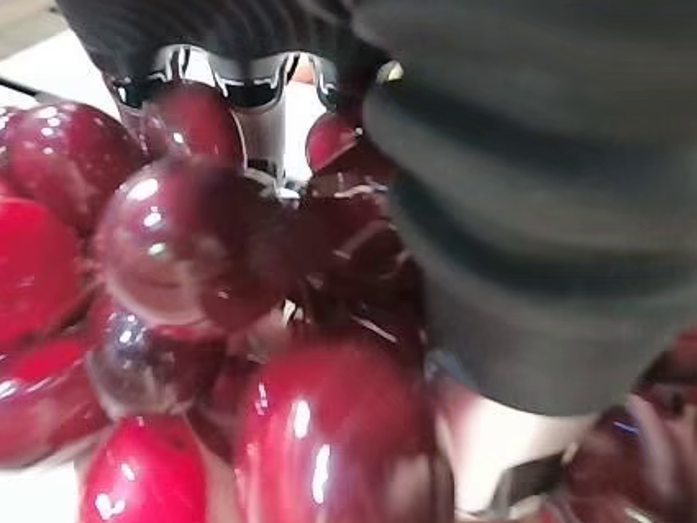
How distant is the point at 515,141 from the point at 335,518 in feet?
0.161

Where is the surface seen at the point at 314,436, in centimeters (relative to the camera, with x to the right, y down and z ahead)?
(-0.5, 2.4, 6.8)

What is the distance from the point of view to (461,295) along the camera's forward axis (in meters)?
0.067

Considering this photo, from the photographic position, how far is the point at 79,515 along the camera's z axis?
0.077 metres

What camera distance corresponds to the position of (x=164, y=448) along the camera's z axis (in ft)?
0.266

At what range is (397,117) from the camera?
6.6cm

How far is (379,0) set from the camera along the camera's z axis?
57mm

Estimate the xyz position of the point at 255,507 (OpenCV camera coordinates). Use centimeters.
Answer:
(-1.3, 3.4, 6.8)

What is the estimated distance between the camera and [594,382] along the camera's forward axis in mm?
66

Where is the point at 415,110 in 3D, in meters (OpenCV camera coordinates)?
(0.008, -0.017, 0.064)

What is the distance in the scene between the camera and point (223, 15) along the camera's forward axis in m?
0.084

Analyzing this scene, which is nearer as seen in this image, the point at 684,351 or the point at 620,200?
the point at 620,200

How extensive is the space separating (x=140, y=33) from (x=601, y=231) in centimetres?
7.9

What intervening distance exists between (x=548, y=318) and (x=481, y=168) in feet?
0.062

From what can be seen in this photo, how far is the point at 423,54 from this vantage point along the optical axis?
59 mm

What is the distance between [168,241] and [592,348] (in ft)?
0.185

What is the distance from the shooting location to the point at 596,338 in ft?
0.198

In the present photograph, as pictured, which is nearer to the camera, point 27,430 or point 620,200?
point 620,200

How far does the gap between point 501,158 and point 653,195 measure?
0.015 m

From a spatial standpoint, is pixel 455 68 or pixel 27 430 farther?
pixel 27 430
